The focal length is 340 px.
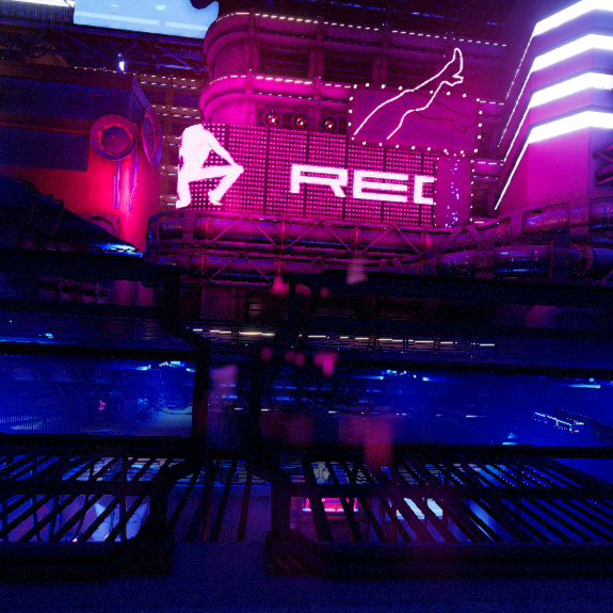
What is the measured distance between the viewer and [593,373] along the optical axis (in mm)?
1571

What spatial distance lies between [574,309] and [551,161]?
1082 centimetres

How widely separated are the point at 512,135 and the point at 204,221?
2401cm

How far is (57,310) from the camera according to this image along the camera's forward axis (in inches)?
52.6

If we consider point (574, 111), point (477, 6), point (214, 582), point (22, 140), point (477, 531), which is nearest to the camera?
point (214, 582)

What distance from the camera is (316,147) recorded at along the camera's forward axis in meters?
25.0

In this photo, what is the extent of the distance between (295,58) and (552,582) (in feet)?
109

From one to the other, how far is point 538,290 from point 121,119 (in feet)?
127

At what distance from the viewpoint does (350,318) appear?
57.4 inches

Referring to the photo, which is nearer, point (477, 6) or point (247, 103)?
point (247, 103)

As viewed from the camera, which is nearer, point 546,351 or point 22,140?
point 546,351

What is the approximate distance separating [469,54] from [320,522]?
35.6 metres

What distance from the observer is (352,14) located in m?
35.4

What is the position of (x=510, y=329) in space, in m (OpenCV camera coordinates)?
(0.90, 0.11, 1.53)

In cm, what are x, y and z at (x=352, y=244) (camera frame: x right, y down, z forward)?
(313, -423, 2379)

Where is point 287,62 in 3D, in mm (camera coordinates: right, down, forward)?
(-1529, -18901, 27183)

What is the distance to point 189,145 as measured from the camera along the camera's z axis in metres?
24.9

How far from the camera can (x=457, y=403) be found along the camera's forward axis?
1580 cm

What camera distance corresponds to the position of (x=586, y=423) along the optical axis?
4.36 meters

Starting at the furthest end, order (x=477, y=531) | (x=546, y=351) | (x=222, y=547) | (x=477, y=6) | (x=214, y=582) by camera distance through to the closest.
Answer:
(x=477, y=6), (x=546, y=351), (x=477, y=531), (x=222, y=547), (x=214, y=582)

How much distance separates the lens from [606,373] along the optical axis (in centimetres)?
158

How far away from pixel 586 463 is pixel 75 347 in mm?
26346
